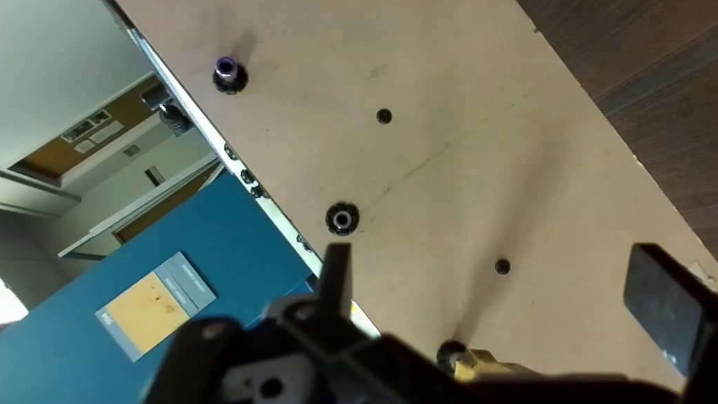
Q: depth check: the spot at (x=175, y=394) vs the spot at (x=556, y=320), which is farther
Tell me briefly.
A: Farther: the spot at (x=556, y=320)
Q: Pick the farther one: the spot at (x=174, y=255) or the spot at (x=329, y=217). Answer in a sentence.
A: The spot at (x=174, y=255) is the farther one.
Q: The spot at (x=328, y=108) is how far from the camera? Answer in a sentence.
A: The camera is 44.1cm from the spot at (x=328, y=108).
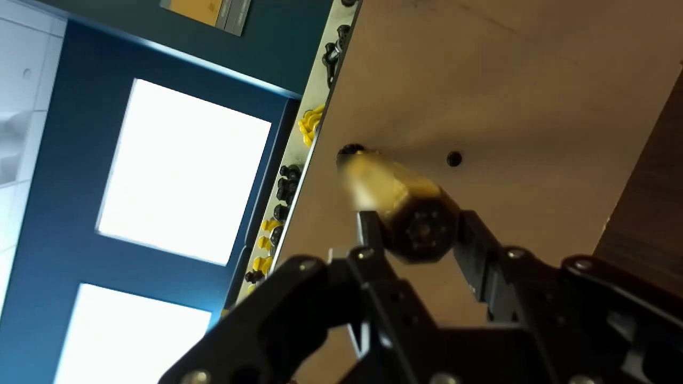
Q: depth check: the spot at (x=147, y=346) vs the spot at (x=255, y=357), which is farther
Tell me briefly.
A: Farther: the spot at (x=147, y=346)
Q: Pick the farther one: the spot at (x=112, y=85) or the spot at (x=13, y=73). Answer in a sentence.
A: The spot at (x=112, y=85) is the farther one.
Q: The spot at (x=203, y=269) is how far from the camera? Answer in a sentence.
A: The camera is 331.2cm from the spot at (x=203, y=269).
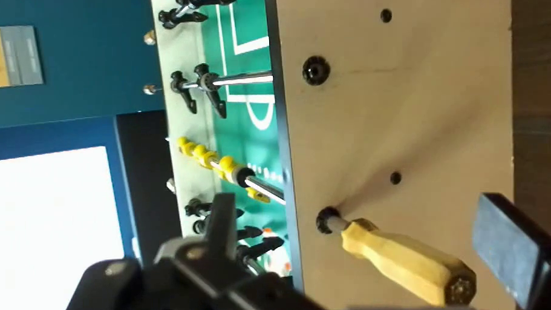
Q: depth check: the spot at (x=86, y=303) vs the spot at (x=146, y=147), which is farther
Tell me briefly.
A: Farther: the spot at (x=146, y=147)
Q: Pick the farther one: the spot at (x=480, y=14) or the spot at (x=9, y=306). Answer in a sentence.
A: The spot at (x=9, y=306) is the farther one.
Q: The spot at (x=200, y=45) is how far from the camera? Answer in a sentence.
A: The camera is 95.1cm from the spot at (x=200, y=45).
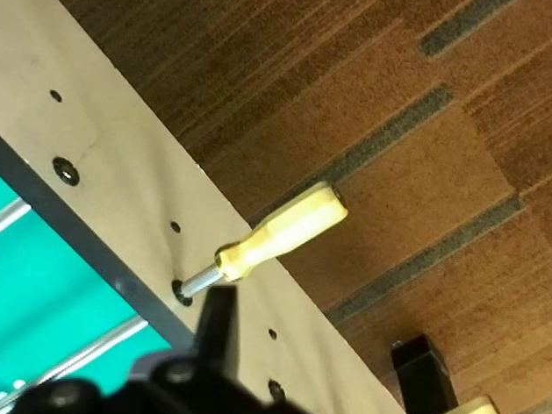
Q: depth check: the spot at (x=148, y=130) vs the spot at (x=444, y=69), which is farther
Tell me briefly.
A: Farther: the spot at (x=444, y=69)
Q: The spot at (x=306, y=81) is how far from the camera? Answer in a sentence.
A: The camera is 152.5cm from the spot at (x=306, y=81).
